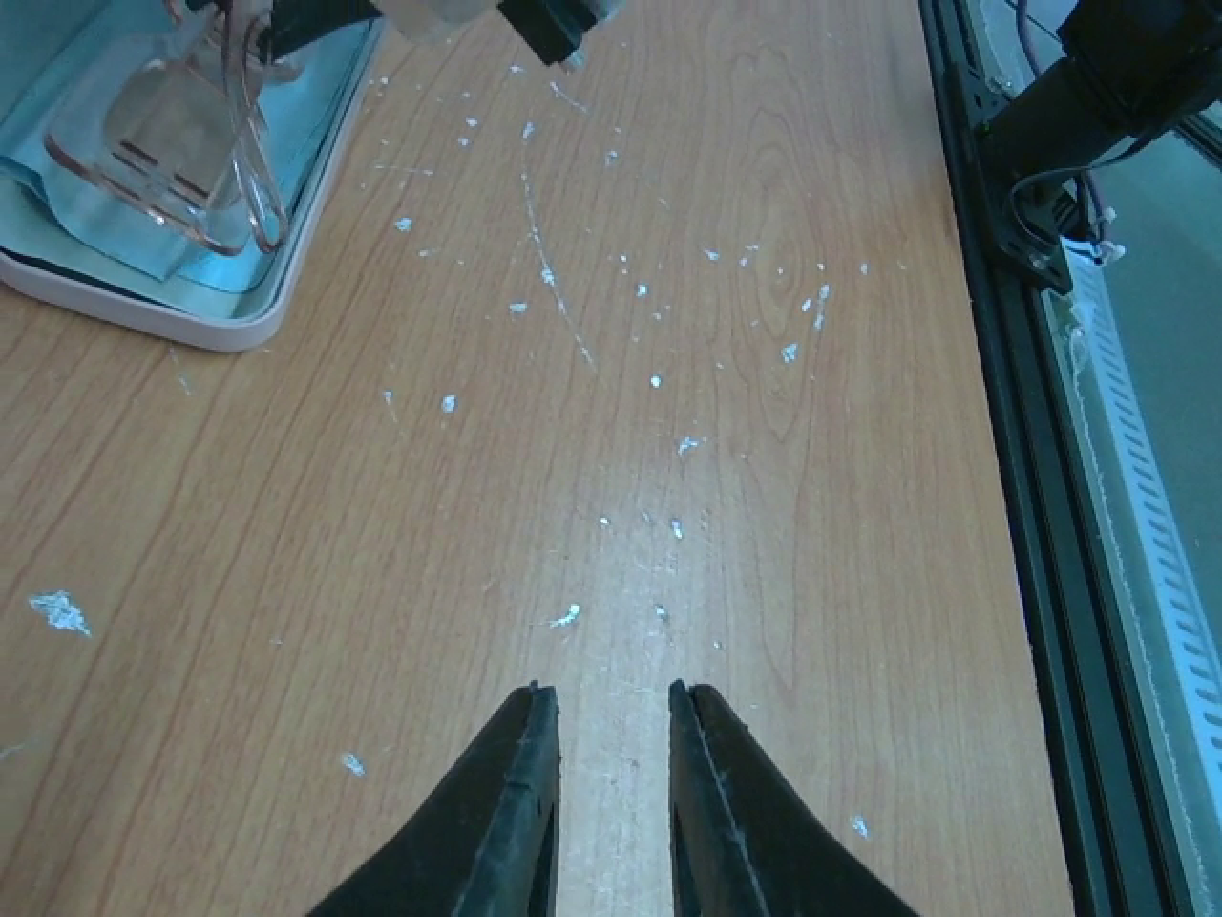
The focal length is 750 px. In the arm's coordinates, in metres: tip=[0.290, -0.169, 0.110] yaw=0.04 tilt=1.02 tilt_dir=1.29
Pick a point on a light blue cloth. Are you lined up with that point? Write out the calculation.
Light blue cloth: pixel (48, 48)
Where the gripper would land, going straight down: (414, 799)
Offset right in the image ≈ -0.124 m
Offset up in the image ≈ 0.171 m
Image right, in the arm's axes = (cos(yaw), sin(yaw)) = (cos(0.04), sin(0.04)) = (0.999, 0.040)
Image up, in the arm's axes = (-sin(yaw), cos(yaw)) = (-0.040, 0.999)
Move = offset right × image right + offset up × image up = -0.124 × (0.999, 0.040) + 0.171 × (-0.040, 0.999) = (-0.131, 0.166) m
New position = tip + move = (0.290, -0.169) + (-0.131, 0.166) = (0.159, -0.003) m
Length of the move = √((-0.131)² + 0.166²) = 0.211 m
Lined up (within 0.02 m)? 0.211 ≥ 0.02, so no
